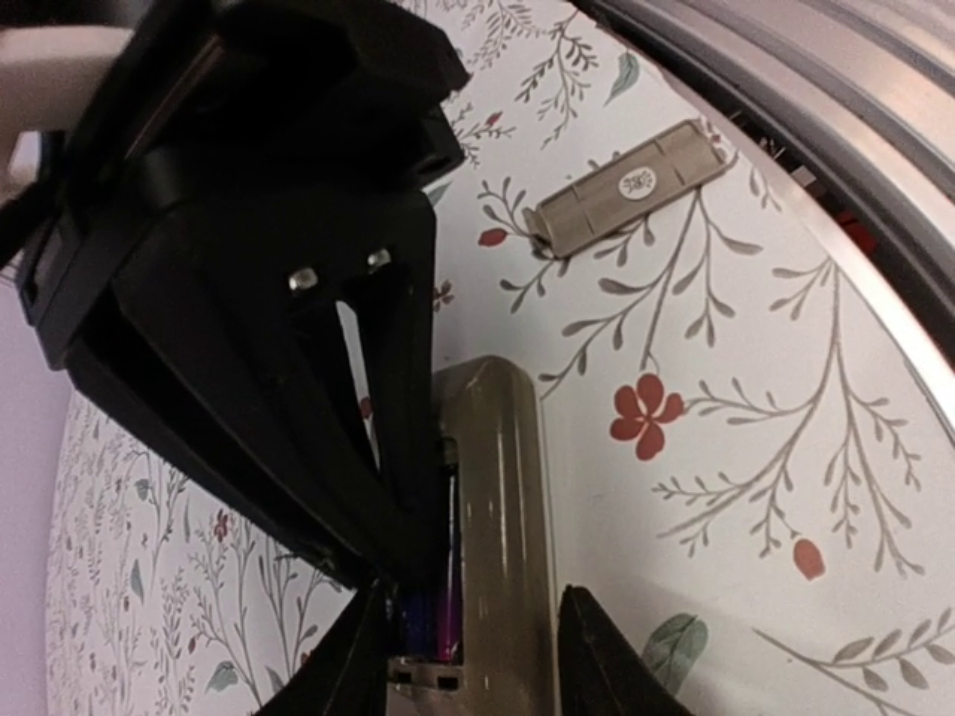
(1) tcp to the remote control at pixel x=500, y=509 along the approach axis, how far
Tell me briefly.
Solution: The approach-axis offset between the TCP and the remote control at pixel x=500, y=509 is 16 mm.
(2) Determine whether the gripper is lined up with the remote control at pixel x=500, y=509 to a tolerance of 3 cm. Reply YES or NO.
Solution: YES
